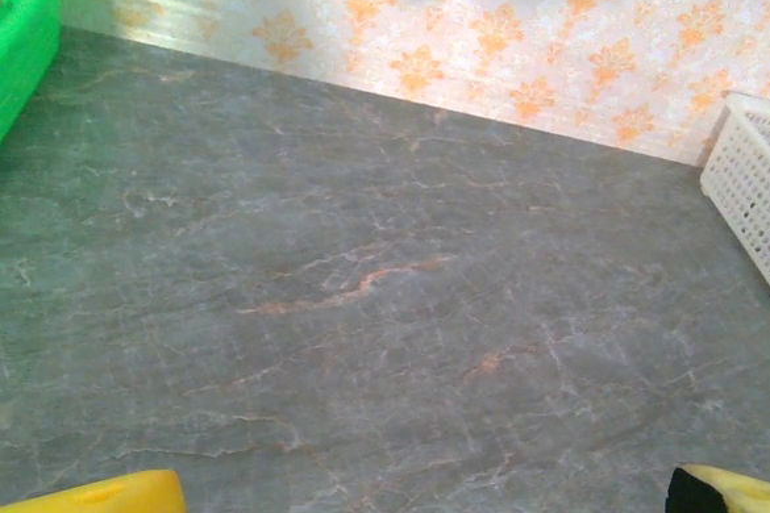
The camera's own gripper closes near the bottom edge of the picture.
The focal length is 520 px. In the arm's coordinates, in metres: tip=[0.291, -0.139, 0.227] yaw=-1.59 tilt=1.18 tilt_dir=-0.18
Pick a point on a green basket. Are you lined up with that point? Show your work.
Green basket: pixel (30, 9)
Where the gripper would land, going straight down: below the image
Error right in the image ≈ -0.221 m
Error up in the image ≈ 0.322 m
Image right, in the arm's axes = (cos(yaw), sin(yaw)) = (cos(-1.59), sin(-1.59)) = (-0.019, -1.000)
Image up, in the arm's axes = (-sin(yaw), cos(yaw)) = (1.000, -0.019)
Move = error right × image right + error up × image up = -0.221 × (-0.019, -1.000) + 0.322 × (1.000, -0.019) = (0.326, 0.215) m
New position = tip + move = (0.291, -0.139) + (0.326, 0.215) = (0.617, 0.076) m
Length of the move = √(0.326² + 0.215²) = 0.391 m
Lined up (within 0.02 m)? 0.391 ≥ 0.02, so no
